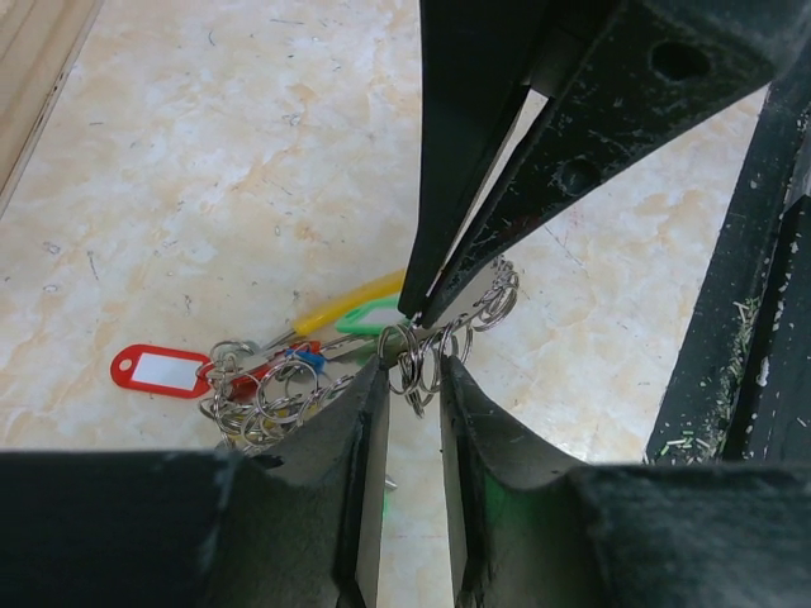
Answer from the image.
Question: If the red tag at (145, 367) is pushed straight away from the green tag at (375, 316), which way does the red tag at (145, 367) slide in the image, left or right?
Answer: left

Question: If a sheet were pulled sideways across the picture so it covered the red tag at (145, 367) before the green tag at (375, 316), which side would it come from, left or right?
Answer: left

